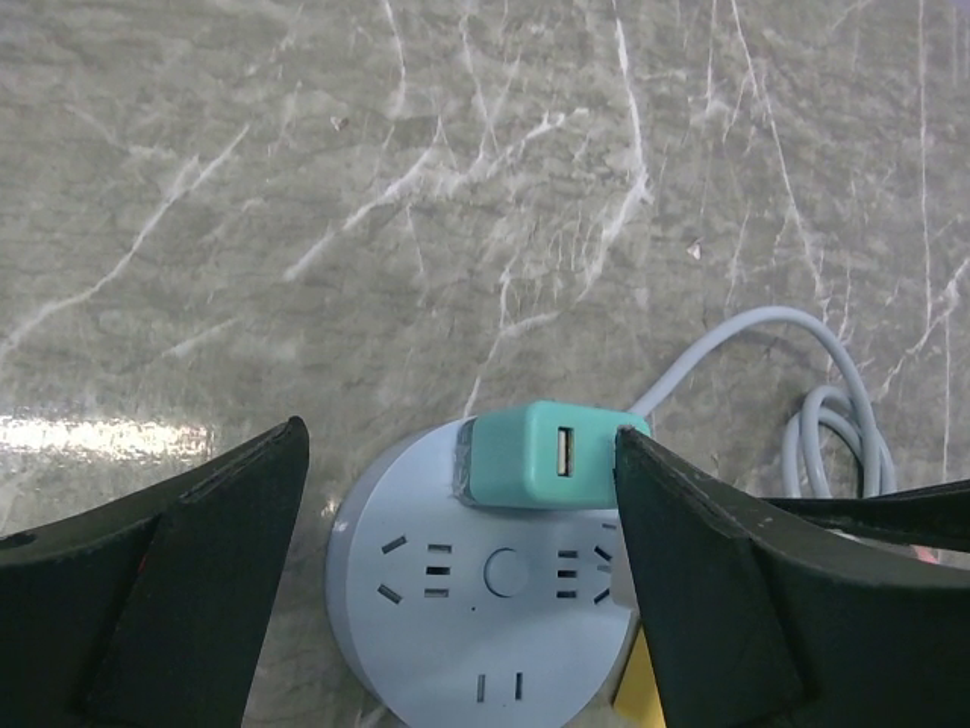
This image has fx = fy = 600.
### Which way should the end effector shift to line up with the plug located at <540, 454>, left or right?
right

